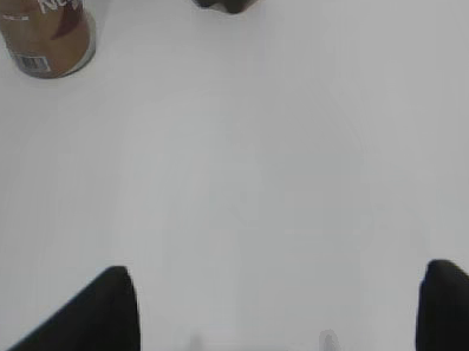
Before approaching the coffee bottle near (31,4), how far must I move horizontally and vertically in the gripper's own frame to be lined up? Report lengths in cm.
The alignment correction needed for the coffee bottle near (31,4) in the gripper's frame is 14 centimetres to the left and 3 centimetres up.
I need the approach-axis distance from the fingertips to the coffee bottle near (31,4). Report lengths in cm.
About 27 centimetres along the axis.
